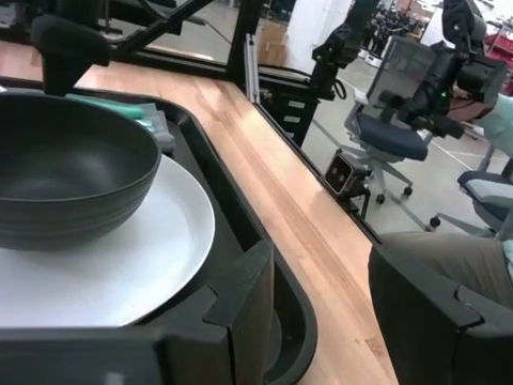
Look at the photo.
My fingers reach the plate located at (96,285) once I move 15.3cm left, 9.3cm down and 11.8cm forward.
